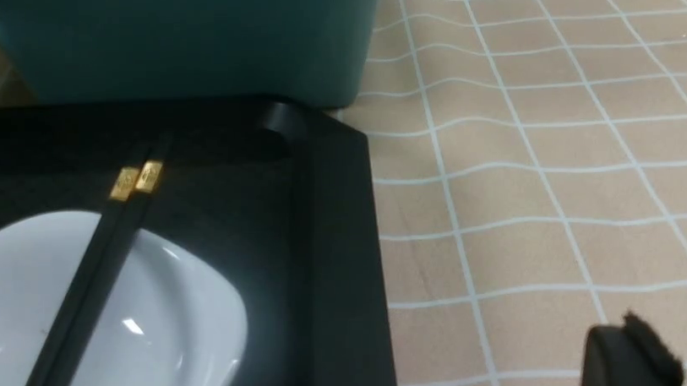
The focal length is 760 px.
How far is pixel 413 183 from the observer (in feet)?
1.210

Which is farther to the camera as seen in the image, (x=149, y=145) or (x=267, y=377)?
(x=149, y=145)

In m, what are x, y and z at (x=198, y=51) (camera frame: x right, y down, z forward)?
(-0.071, -0.070, 0.381)

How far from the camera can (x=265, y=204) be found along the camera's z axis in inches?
14.15

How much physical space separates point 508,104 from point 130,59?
0.199 metres

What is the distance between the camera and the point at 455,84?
0.437 metres

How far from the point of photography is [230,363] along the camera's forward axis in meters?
0.246

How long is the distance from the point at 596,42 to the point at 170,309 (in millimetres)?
320

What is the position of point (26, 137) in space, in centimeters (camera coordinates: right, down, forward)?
(-15.8, -2.8, 40.0)

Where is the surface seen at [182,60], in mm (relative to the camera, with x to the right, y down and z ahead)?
(-79, -66, 386)

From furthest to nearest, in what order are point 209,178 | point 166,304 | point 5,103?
point 5,103 > point 209,178 > point 166,304

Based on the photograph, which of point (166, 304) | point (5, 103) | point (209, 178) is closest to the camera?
point (166, 304)

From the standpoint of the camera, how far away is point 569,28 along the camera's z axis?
1.587 ft

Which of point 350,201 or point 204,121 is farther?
point 204,121

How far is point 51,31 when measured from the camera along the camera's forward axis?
1.202 feet

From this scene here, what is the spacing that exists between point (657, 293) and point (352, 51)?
18.9cm

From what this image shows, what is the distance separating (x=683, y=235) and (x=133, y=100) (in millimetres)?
279

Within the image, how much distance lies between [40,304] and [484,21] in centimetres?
32.3

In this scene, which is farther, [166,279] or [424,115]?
[424,115]

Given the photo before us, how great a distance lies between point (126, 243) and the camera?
27.8 centimetres

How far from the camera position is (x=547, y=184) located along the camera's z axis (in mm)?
363

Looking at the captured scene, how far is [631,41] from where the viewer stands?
466 mm

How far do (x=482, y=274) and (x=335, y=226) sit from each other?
0.222ft
